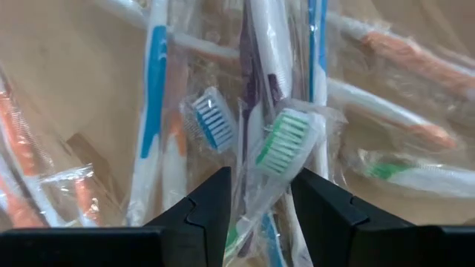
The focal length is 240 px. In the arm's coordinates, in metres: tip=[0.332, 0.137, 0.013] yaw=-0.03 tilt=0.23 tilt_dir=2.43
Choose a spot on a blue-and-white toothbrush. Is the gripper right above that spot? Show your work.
Blue-and-white toothbrush: at (147, 155)
Going straight down, the gripper lands at: (265, 174)
Error right in the picture ≈ -0.059 m
Error up in the picture ≈ 0.005 m
Picture right, in the arm's axes = (cos(yaw), sin(yaw)) = (cos(-0.03), sin(-0.03)) = (1.000, -0.030)
Picture up, in the arm's axes = (-sin(yaw), cos(yaw)) = (0.030, 1.000)
Move = error right * picture right + error up * picture up = -0.059 * (1.000, -0.030) + 0.005 * (0.030, 1.000) = (-0.059, 0.007) m
Goal = tip + move = (0.332, 0.137) + (-0.059, 0.007) = (0.273, 0.144) m
Length of the move = sqrt((-0.059)^2 + 0.007^2) = 0.059 m
Lined up (within 0.02 m)? 0.059 >= 0.02, so no
